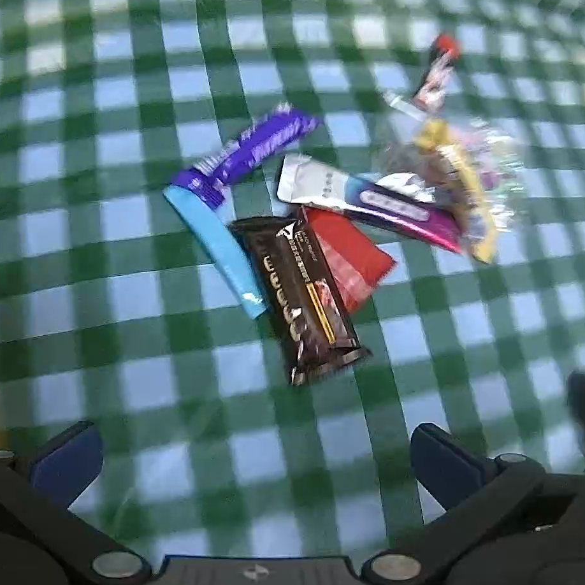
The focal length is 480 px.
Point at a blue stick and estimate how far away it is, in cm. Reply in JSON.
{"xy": [220, 250], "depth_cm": 31.4}
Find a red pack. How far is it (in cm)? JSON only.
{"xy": [352, 259], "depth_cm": 32.8}
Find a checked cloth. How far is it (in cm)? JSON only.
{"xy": [82, 76], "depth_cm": 34.0}
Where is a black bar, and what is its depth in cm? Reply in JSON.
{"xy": [304, 301], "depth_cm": 30.6}
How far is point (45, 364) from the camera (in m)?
0.28
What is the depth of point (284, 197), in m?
0.33
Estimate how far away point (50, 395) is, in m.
0.28
